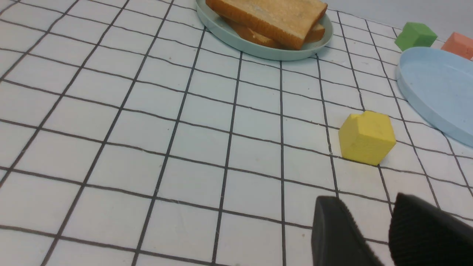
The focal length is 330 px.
The span of the yellow block from edge to edge is 5 cm.
